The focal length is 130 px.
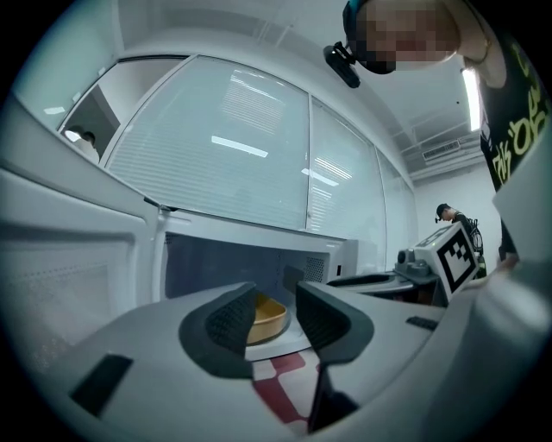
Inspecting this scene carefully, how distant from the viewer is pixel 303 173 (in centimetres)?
72.3

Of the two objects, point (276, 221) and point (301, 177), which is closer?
point (276, 221)

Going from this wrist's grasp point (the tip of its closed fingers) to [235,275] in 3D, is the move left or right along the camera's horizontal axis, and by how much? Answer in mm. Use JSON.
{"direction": "left", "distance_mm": 152}

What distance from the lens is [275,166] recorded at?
0.65 metres

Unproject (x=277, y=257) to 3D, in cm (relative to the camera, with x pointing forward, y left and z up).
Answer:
(45.8, 0.0, -13.5)

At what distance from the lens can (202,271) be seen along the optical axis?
1.216 ft

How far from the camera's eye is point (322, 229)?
2.395 ft

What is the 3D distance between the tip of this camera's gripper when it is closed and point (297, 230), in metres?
0.11

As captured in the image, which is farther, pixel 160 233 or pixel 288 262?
pixel 288 262

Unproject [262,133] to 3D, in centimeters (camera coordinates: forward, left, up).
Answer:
(64.7, 8.2, 48.7)

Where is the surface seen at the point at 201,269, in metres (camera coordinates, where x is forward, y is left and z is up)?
(0.370, 0.244, -0.160)

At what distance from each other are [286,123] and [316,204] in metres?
0.56

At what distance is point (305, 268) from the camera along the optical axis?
0.30 m

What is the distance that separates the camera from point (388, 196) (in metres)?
1.26

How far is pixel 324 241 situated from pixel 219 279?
35.8 centimetres

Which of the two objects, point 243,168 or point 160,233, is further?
point 243,168

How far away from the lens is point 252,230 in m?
0.18

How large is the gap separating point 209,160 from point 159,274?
1.774ft

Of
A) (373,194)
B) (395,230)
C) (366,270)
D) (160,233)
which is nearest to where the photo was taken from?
(160,233)

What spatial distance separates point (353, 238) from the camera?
0.85 m

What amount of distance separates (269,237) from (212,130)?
2.162ft

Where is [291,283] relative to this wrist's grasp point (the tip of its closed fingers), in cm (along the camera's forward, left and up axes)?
(23.3, -3.4, -12.5)

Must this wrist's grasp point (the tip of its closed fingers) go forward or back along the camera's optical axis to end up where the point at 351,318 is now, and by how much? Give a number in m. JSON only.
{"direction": "back", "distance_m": 0.058}

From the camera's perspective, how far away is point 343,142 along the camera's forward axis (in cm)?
98.4

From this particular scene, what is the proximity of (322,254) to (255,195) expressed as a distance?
425 millimetres

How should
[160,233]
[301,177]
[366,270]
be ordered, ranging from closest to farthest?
[160,233] < [366,270] < [301,177]

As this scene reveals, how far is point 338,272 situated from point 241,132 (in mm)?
740
